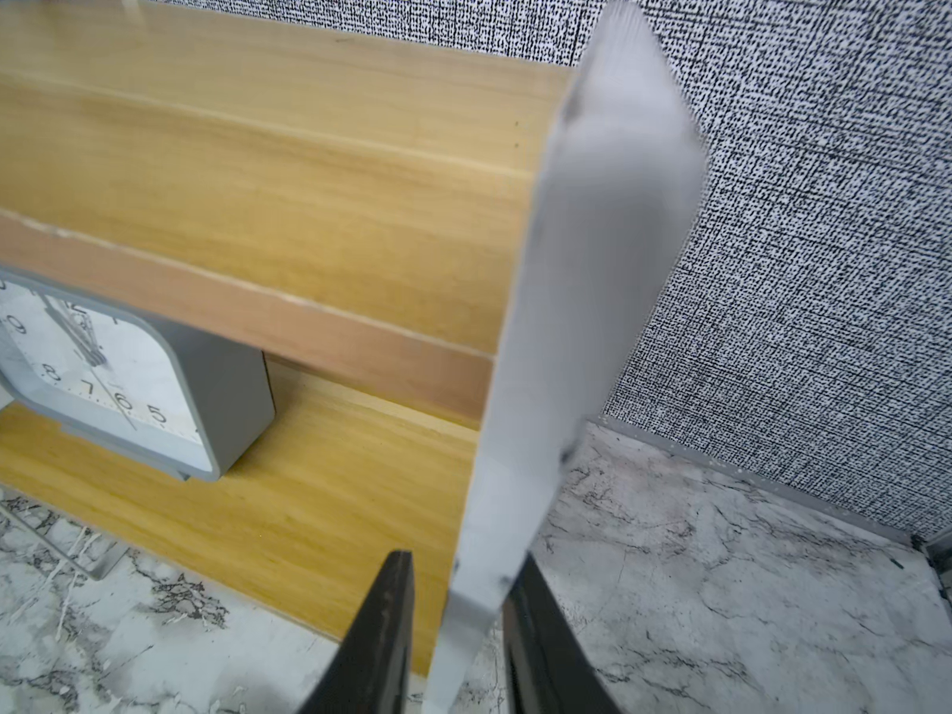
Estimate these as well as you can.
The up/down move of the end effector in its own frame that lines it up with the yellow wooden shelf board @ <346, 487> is 7 cm down.
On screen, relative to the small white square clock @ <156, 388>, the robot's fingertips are lower.
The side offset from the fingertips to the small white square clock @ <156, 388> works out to 14 cm left.
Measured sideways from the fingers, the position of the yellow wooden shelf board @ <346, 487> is 6 cm left.
